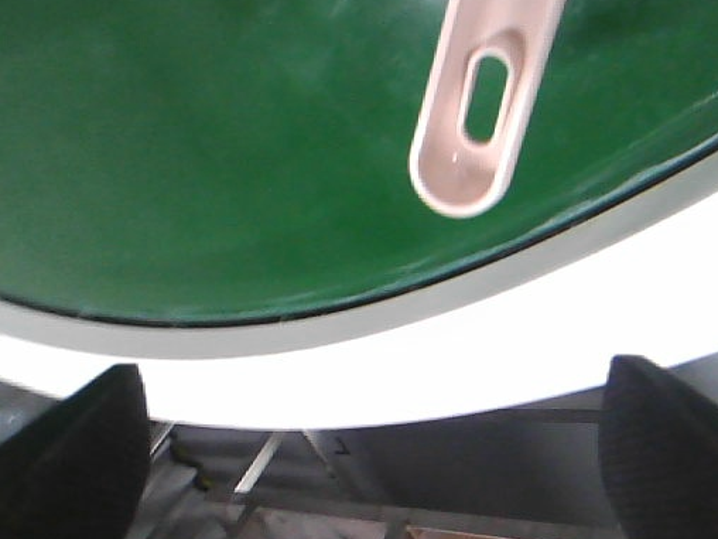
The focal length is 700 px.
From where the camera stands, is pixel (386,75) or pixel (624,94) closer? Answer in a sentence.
That would be pixel (624,94).
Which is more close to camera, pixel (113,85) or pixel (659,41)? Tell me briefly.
Going with pixel (659,41).
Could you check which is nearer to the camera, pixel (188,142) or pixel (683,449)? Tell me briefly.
Should be pixel (683,449).
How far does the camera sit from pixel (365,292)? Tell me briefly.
40.8 cm, roughly.
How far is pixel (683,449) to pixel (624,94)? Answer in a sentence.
I get 20.0 cm.
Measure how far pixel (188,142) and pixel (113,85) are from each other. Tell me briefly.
Around 5.4 cm, point to point.
